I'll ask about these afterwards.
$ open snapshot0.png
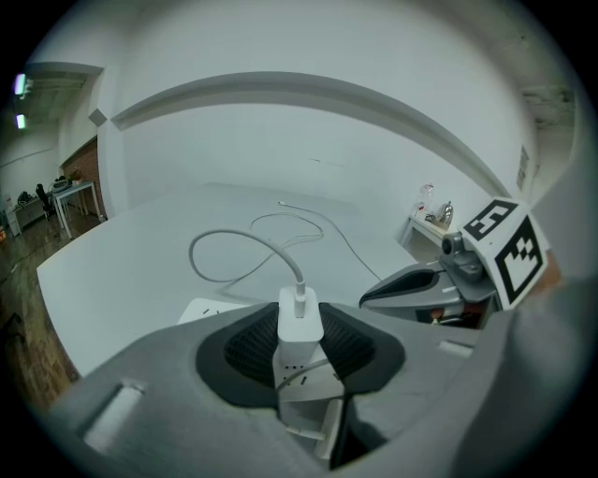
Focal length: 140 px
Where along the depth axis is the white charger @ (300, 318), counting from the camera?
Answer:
Approx. 3.7 inches
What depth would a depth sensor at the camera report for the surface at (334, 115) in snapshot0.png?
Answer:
Approx. 29.4 inches
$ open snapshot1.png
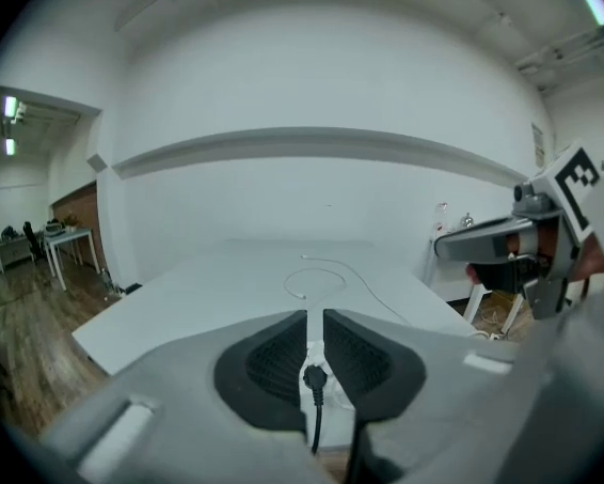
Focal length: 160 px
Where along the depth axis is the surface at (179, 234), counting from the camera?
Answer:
Approx. 54.2 inches
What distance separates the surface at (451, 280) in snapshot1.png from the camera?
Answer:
Approx. 45.2 inches
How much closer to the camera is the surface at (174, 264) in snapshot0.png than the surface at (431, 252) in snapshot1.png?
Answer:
35.6 inches
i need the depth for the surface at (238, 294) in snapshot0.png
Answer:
Approx. 7.1 inches
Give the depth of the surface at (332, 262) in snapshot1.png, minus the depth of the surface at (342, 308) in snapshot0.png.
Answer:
25.0 inches
